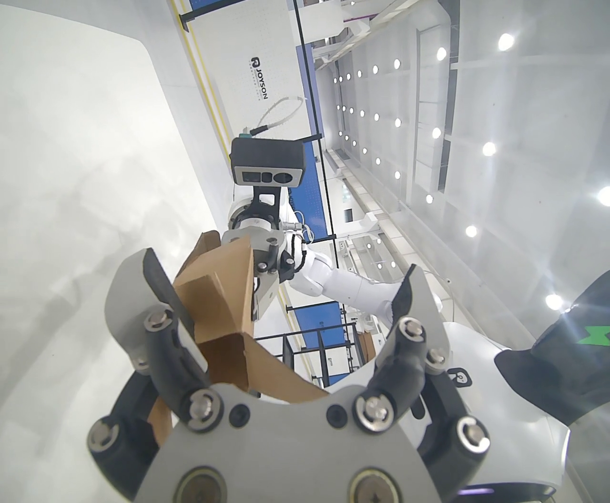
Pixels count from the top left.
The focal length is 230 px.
Compute the depth of point [435, 141] in camera coordinates. Give it in metres. Tell me briefly.

I'd say 4.25 m.

What is the depth value of point [474, 102]? Give it in metres. Tell me briefly.

Its depth is about 3.34 m.

If I'm looking through this camera, how far away is point [382, 213]? Give it in metres. Tell me briefly.

Point [382, 213] sits about 6.15 m away.

What is the distance between the camera and point [421, 34]? Give it in metres. Tell me briefly.

3.81 m from the camera.

Let me know the depth of point [389, 489]. Give it in metres. Tell me briefly.

0.04 m or so.

Point [489, 99] — depth? Give it in metres. Tell me briefly.

The depth is 3.12 m.

